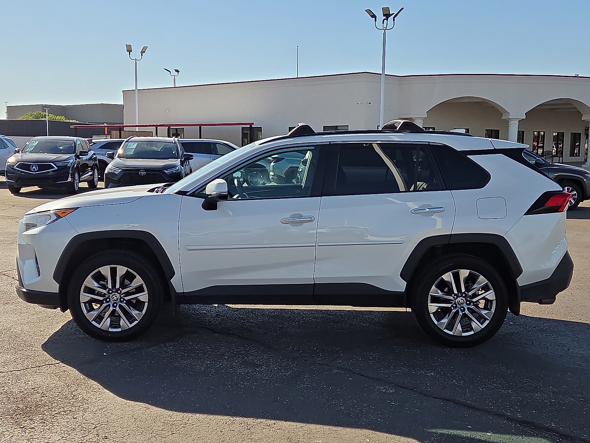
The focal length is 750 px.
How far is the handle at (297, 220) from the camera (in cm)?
573.7
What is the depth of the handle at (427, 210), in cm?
574.4
